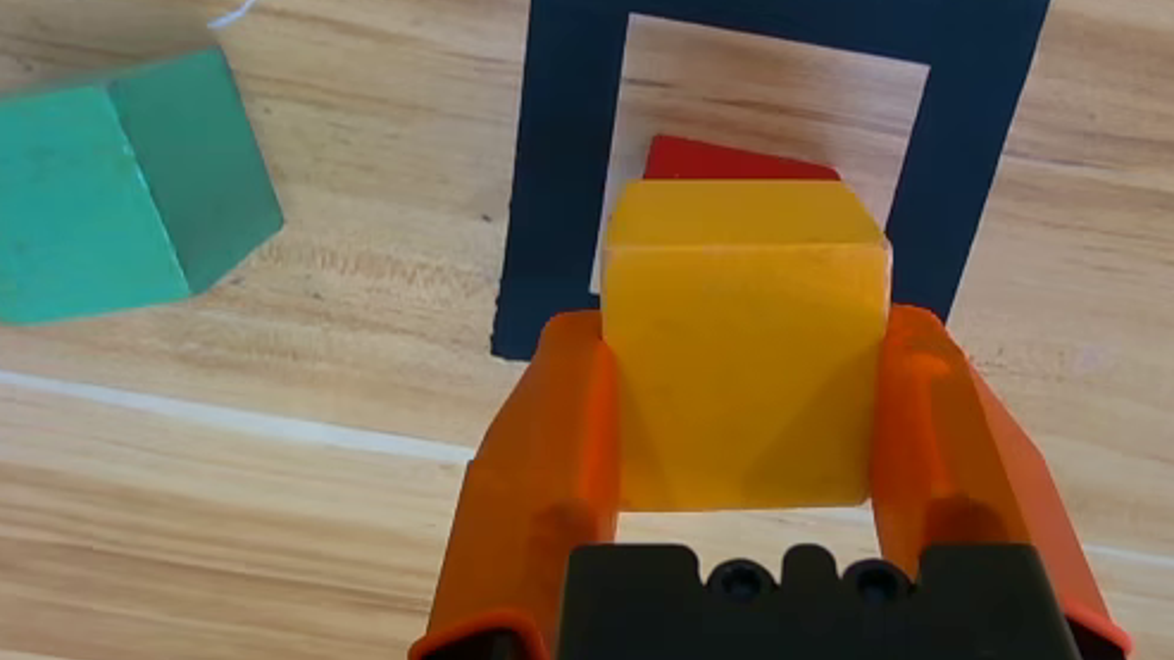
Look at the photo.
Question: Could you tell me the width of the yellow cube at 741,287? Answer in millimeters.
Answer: 37

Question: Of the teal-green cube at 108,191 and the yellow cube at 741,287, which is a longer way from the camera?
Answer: teal-green cube

